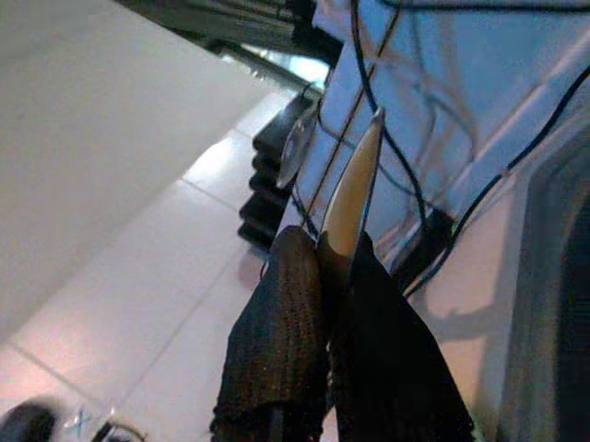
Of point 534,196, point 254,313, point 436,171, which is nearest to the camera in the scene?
point 254,313

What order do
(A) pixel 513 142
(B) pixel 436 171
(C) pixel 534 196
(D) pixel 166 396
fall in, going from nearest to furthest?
(C) pixel 534 196 → (A) pixel 513 142 → (B) pixel 436 171 → (D) pixel 166 396

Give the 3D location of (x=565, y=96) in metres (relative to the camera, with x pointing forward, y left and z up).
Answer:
(0.340, -0.255, 0.111)

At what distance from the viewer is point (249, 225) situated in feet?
2.94

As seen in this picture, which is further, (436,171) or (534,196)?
(436,171)

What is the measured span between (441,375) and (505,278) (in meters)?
0.29

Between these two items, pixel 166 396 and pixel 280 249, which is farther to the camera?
pixel 166 396

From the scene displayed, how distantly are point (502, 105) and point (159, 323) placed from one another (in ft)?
2.69

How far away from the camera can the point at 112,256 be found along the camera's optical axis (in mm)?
940

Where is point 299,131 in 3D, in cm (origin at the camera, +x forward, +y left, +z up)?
(47.8, -1.0, 11.0)

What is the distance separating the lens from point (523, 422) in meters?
0.20

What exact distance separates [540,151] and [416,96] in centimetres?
13.6

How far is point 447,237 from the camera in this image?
474mm

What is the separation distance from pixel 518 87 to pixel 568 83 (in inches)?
1.58

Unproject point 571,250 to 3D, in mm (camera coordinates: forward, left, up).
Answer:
(261, -200, -24)

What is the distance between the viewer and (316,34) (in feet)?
1.55

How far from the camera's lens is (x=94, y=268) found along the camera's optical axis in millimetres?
924

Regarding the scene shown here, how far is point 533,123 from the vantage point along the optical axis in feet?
1.21

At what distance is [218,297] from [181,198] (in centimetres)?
30.6

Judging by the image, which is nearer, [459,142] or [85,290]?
[459,142]

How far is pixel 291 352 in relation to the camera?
2.36 inches

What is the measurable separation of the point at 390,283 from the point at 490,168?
409 mm

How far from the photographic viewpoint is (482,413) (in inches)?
9.34
